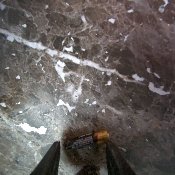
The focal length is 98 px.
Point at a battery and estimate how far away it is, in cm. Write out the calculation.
Pixel: (86, 141)
Edge pixels: (65, 145), (109, 135)
Size in pixels = sqrt((109 - 65)**2 + (145 - 135)**2) = 45 px
Physical size ~ 4.4 cm
Depth = focal length * physical size / size in pixels = 98 * 4.4 / 45 = 9.6 cm
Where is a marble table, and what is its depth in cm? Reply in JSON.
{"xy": [80, 60], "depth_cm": 10.3}
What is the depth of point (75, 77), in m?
0.104
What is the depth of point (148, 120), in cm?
9.8
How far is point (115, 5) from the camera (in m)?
0.100
